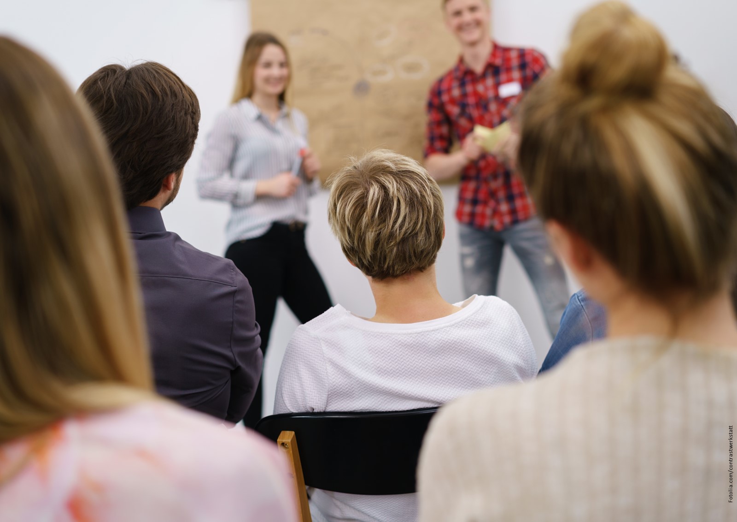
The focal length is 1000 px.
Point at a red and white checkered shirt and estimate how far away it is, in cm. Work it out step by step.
Location: (488, 110)
Endpoints: (483, 227), (494, 44)
Apparent span = sqrt((494 - 483)^2 + (227 - 44)^2) = 183 px
Physical span: about 70.8 cm
Depth = focal length * physical span / apparent span = 1000 * 70.8 / 183 = 386.9 cm
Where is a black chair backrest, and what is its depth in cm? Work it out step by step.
Location: (356, 447)
Endpoints: (256, 430), (418, 455)
Apparent span = sqrt((418 - 256)^2 + (455 - 430)^2) = 164 px
Physical span: about 37.0 cm
Depth = focal length * physical span / apparent span = 1000 * 37.0 / 164 = 225.6 cm
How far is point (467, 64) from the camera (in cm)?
388.6
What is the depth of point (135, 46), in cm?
416.1
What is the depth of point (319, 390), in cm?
234.6
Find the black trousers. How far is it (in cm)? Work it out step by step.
Location: (277, 280)
Endpoints: (255, 424), (283, 224)
Apparent span = sqrt((283 - 255)^2 + (424 - 224)^2) = 202 px
Physical span: about 74.2 cm
Depth = focal length * physical span / apparent span = 1000 * 74.2 / 202 = 367.3 cm
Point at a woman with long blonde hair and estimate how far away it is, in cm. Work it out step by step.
Location: (265, 189)
Endpoints: (254, 35), (256, 422)
Apparent span = sqrt((256 - 254)^2 + (422 - 35)^2) = 387 px
Physical span: about 143.1 cm
Depth = focal length * physical span / apparent span = 1000 * 143.1 / 387 = 369.8 cm
